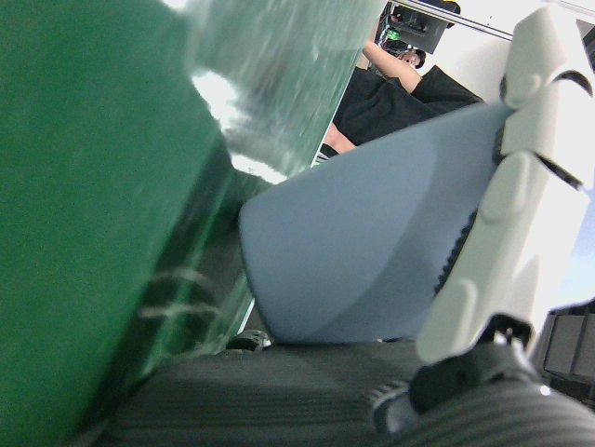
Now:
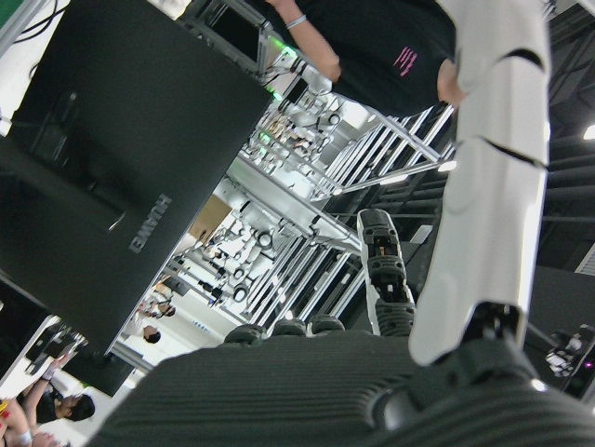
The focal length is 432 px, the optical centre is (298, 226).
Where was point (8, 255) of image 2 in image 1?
out of view
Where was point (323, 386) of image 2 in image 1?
on the gripper
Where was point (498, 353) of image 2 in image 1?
on the gripper
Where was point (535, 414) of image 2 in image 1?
on the gripper
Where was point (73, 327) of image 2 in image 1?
out of view
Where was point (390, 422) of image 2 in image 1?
on the gripper
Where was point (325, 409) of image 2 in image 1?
on the gripper
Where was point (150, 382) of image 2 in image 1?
on the gripper
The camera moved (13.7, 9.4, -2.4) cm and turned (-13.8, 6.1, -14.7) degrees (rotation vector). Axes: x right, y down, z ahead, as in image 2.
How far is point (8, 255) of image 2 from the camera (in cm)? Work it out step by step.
Same point in image 1: out of view, so can't triangulate
Depth by eye ≈ 71.6 cm
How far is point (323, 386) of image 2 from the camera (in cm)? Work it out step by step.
Same point in image 1: it moves with the camera, so can't triangulate
Depth by eye ≈ 7.7 cm
